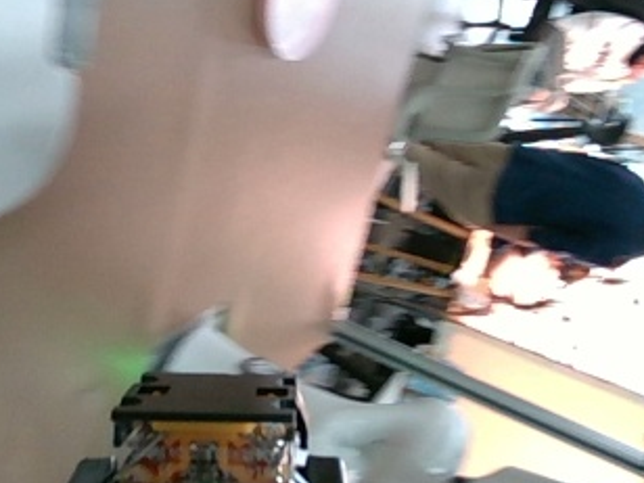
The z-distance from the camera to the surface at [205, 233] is 107 centimetres.
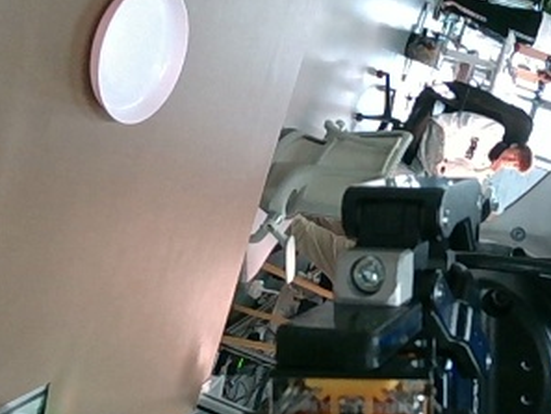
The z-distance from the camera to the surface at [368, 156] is 245 centimetres.
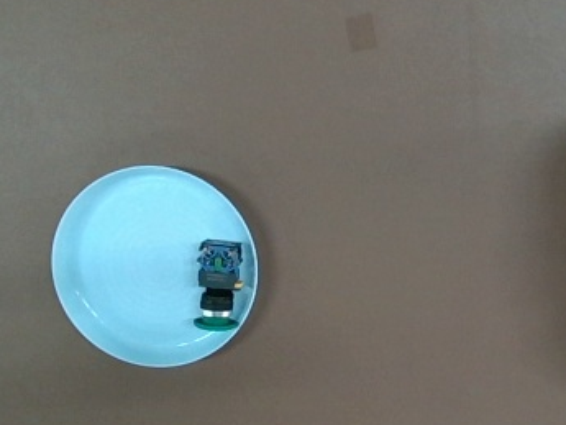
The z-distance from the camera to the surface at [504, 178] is 56 centimetres.
